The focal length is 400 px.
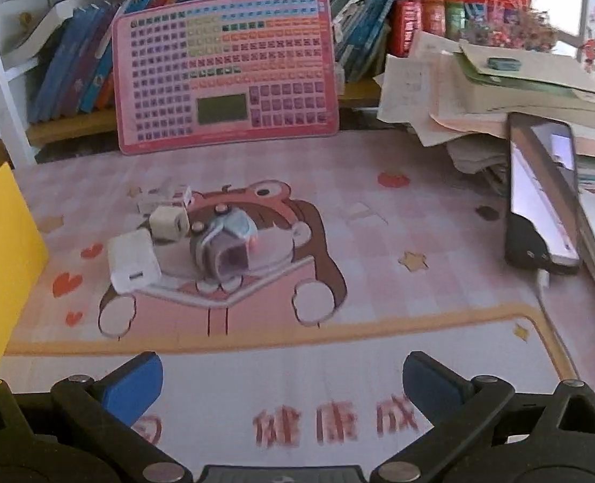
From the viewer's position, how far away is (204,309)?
1.023ft

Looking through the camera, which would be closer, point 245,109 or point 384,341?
point 384,341

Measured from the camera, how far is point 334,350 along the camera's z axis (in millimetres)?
276

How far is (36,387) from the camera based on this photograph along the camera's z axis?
24.9 centimetres

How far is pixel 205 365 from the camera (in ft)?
0.884

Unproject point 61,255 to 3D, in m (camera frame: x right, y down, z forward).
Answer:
(-0.251, 0.012, 0.375)

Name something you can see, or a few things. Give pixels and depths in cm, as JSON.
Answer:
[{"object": "pink keyboard toy", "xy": [226, 71], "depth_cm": 52.0}, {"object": "small cream cube", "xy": [168, 223], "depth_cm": 36.9}, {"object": "phone", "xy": [542, 188], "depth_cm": 32.4}, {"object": "white charger block", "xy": [132, 265], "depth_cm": 31.8}, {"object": "grey-purple gadget", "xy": [223, 247], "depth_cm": 31.5}]

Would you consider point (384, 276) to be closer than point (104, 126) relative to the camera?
Yes

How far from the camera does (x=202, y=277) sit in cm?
34.1

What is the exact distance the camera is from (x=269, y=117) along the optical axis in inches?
21.20

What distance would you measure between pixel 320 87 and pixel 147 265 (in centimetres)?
34.9

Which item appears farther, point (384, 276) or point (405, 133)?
point (405, 133)

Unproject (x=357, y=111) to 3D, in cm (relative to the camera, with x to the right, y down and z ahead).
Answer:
(9.7, -20.8, 61.5)

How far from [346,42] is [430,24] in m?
0.162

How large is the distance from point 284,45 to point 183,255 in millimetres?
334

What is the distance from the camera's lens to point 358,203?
0.416 m

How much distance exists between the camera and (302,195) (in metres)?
0.432

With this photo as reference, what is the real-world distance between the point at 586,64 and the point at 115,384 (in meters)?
0.704
